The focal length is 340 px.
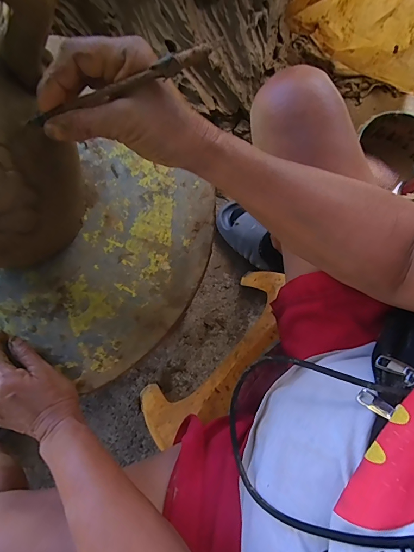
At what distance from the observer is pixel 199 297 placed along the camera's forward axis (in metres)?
0.750

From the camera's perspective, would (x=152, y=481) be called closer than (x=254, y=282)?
Yes

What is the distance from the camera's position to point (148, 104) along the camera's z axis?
0.225 metres

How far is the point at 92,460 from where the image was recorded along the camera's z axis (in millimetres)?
319

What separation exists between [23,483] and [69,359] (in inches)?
8.56

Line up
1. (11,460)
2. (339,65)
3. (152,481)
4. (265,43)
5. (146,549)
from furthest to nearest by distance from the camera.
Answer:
(339,65)
(265,43)
(11,460)
(152,481)
(146,549)

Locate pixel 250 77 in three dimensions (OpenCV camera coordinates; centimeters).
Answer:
(8.3, -37.8, 65.1)

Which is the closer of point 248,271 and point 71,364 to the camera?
point 71,364

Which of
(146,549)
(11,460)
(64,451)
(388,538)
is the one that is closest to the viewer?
(388,538)

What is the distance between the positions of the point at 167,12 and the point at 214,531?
0.799m

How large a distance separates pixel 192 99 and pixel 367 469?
2.087 ft

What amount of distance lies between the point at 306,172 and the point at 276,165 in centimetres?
2.6

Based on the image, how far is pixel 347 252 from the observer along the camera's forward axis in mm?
275

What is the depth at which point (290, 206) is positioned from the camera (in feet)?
0.866

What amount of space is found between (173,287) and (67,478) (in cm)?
21.6

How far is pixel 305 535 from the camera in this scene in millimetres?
246

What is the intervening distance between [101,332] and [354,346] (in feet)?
0.911

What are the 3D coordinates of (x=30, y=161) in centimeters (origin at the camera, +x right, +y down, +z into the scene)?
(-13.6, -8.8, 26.3)

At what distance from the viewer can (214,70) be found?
645 mm

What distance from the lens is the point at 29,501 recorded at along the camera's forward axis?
37.4cm

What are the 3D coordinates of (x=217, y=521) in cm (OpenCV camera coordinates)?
(1.1, 24.4, 33.9)

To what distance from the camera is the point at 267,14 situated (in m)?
0.626

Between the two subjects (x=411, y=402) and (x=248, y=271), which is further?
(x=248, y=271)
